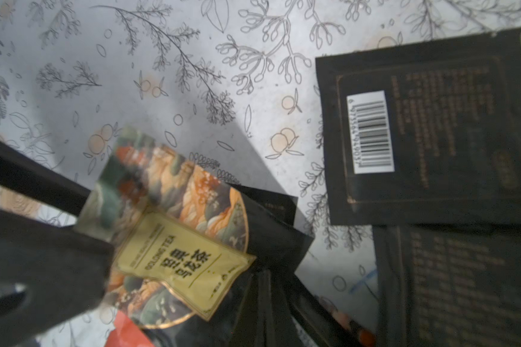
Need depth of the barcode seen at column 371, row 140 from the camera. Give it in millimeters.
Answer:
92 mm.
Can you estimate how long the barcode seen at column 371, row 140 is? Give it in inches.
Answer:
1.4 in.
